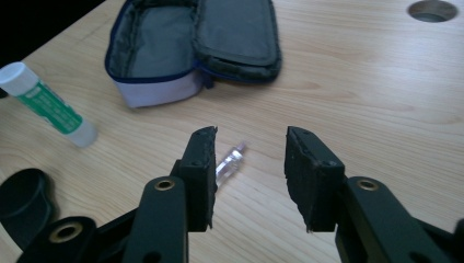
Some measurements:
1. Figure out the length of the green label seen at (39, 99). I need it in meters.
Probably 0.053 m.
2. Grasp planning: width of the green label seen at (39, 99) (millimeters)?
Around 22 mm, I'd say.
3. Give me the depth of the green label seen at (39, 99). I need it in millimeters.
It's roughly 203 mm from the lens.
